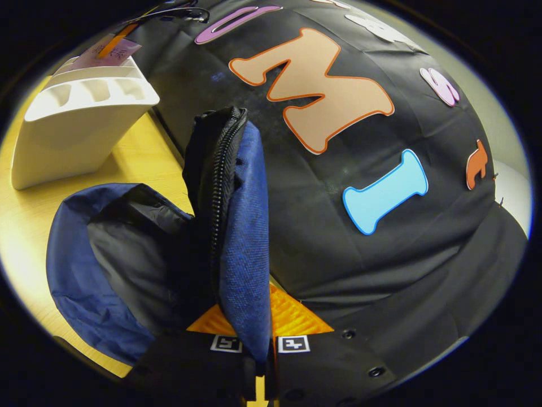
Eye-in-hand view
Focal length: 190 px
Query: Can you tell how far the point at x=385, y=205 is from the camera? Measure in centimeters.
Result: Its depth is about 45.7cm.
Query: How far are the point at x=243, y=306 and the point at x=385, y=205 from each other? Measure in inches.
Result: ~20.8in
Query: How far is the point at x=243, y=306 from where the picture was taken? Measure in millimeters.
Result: Around 66mm.
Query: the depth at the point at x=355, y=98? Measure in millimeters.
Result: Roughly 346mm.
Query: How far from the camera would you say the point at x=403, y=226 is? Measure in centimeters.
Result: The point at x=403, y=226 sits about 47.2cm away.
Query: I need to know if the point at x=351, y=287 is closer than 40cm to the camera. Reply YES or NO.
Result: NO
